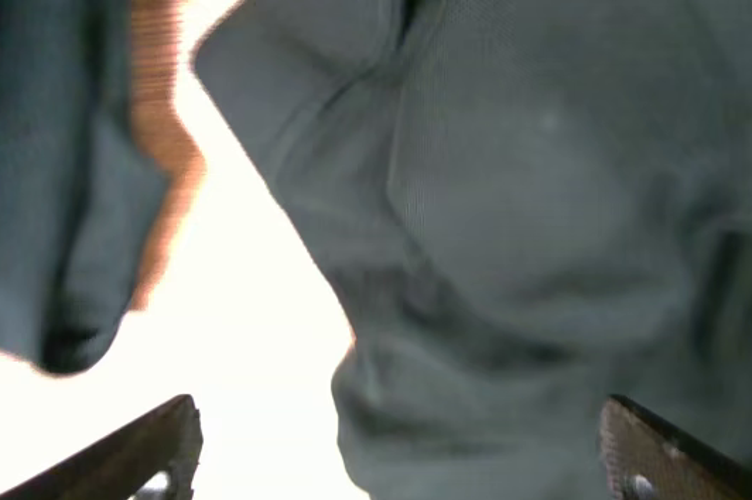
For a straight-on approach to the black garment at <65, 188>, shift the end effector 13 centimeters left and 2 centimeters up.
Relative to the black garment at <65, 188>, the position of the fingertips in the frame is lower.
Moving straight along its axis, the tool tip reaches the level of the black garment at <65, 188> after 9 centimeters.
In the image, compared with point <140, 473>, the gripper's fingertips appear higher.
